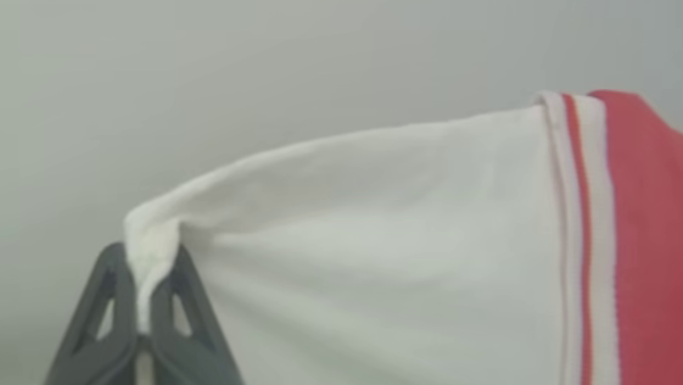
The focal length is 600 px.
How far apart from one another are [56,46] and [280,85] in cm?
17.2

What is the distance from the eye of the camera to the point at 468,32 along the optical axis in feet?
1.63

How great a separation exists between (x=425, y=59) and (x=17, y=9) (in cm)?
30.8

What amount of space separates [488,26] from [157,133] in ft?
0.87

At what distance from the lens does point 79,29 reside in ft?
1.31

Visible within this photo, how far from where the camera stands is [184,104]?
45.2 centimetres

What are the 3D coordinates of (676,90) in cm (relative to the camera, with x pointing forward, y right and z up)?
(58.5, 27.2, 8.4)

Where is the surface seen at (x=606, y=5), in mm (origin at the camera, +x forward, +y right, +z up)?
(523, 195, 142)

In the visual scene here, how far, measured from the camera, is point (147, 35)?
0.42 m

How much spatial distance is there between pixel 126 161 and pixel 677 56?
0.46 metres

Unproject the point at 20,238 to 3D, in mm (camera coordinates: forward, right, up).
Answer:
(464, -273, -39)

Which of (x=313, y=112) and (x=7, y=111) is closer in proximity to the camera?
(x=7, y=111)

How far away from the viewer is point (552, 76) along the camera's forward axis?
0.54 metres

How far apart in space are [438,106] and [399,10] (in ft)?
0.29

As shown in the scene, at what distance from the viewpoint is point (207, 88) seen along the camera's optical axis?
17.79 inches

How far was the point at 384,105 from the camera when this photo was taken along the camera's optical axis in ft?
1.66

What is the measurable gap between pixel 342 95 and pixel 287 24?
74 millimetres

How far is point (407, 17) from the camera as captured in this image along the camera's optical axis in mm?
476

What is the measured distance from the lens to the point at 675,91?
58.6cm
